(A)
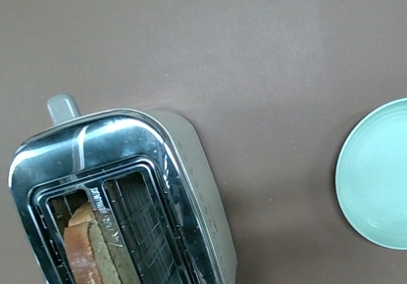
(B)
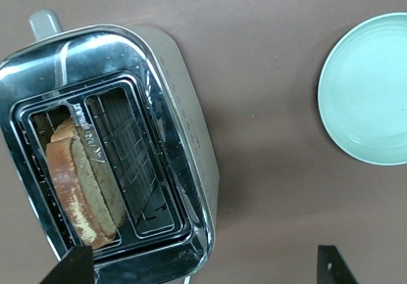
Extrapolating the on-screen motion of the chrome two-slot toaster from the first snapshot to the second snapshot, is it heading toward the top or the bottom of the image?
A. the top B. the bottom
A.
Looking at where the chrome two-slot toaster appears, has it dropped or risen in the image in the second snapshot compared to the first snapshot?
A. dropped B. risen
B.
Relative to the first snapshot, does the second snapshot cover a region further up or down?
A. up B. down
B.
